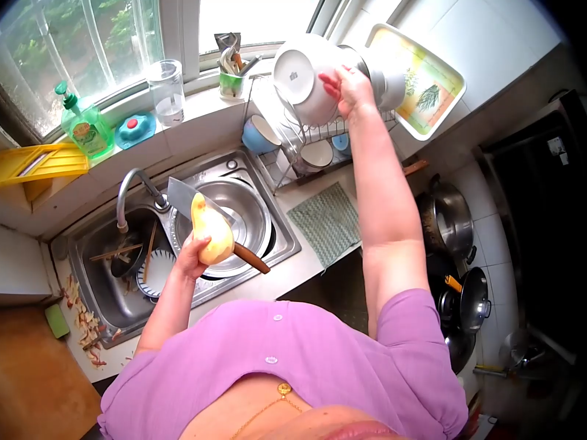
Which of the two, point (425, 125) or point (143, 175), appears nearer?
point (143, 175)

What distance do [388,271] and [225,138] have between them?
69.1cm

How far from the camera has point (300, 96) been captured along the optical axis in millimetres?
411

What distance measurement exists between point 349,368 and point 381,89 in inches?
22.93

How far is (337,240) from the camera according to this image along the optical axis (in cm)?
76.5

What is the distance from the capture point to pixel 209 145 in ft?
2.345

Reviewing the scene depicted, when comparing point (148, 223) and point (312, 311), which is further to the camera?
point (148, 223)

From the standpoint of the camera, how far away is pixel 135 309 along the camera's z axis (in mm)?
640

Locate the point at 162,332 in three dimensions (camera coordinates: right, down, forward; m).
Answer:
(-0.254, 0.220, 0.345)

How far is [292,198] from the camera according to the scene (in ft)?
2.481

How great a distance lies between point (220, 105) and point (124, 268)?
0.651 m

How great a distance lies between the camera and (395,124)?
66.8cm

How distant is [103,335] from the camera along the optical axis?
44.4 cm

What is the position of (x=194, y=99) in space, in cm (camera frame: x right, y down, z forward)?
(-27.8, -35.6, 53.9)

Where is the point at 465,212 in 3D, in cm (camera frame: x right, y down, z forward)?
(79.5, -5.0, 81.0)

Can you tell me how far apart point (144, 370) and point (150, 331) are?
206mm

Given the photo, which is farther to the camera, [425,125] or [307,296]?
[307,296]

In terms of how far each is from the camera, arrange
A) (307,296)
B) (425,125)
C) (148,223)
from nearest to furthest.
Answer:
(425,125) < (148,223) < (307,296)

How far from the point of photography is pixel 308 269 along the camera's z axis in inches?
27.90

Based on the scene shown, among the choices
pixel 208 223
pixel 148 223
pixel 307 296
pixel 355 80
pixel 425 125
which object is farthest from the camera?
pixel 307 296

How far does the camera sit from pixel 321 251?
2.423ft

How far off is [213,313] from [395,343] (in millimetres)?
270

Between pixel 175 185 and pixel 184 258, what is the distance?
181 mm
